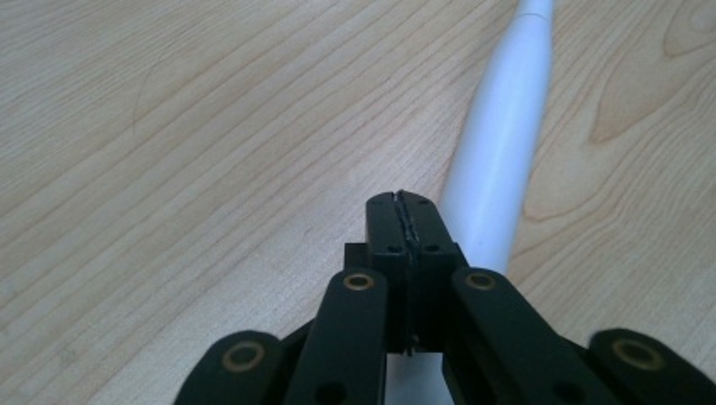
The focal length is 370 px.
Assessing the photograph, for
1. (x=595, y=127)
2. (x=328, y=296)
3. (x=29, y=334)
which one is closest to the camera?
(x=328, y=296)

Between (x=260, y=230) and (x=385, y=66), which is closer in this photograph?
(x=260, y=230)

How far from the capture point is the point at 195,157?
0.140 m

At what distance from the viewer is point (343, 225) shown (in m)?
0.130

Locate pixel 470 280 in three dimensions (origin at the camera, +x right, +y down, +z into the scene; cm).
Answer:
(2.2, 1.6, 7.3)

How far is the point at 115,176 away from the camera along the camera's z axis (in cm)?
13.7

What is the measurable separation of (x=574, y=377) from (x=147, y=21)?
0.649 feet

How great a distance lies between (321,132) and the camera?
142 mm

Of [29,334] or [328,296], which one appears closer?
[328,296]

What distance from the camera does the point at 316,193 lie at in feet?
0.439

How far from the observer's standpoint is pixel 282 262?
0.126m

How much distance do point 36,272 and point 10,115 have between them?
7.0 centimetres

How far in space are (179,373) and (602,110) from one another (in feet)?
0.589

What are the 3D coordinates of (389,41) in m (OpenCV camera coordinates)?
(0.013, -0.069, 0.156)

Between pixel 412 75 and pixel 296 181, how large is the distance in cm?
6.5

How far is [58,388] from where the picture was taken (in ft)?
0.372

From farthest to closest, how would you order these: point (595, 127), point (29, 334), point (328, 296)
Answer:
1. point (595, 127)
2. point (29, 334)
3. point (328, 296)

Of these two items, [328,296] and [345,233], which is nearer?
[328,296]

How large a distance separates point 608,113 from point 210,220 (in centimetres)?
15.8

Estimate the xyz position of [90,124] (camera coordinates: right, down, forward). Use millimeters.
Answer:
(-107, -32, 145)

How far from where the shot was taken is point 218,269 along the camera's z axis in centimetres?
12.5

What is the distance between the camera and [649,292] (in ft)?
0.395

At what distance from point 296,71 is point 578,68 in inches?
4.60
